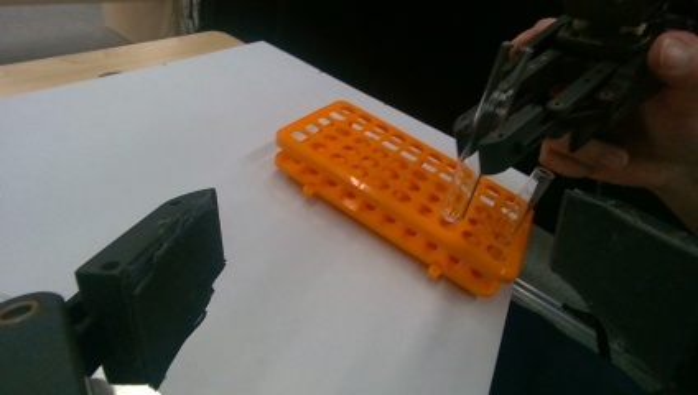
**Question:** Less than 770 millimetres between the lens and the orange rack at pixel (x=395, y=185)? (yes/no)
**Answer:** Yes.

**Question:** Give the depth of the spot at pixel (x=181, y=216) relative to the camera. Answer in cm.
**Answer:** 7.7 centimetres.

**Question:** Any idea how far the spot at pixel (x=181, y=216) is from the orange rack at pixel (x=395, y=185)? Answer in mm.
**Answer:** 258 millimetres.

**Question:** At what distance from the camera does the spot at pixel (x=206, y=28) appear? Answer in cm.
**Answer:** 137.8 centimetres.

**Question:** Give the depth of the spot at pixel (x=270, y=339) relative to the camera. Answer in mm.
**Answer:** 240 millimetres.

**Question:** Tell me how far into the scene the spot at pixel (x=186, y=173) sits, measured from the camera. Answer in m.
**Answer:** 0.335 metres.

